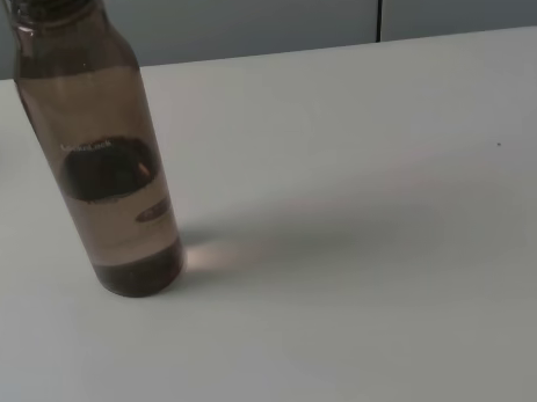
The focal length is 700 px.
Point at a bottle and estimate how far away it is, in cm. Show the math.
Pixel: (78, 74)
Edges: (43, 148), (148, 110)
Span in the image = √((148 − 43)² + (148 − 110)²) = 112 px
Actual span ≈ 6.1 cm
Distance = focal length × actual span ÷ span in the image = 700 × 6.1 ÷ 112 = 38.1 cm
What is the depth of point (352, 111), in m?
0.593
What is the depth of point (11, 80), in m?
0.658
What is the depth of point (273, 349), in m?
0.441
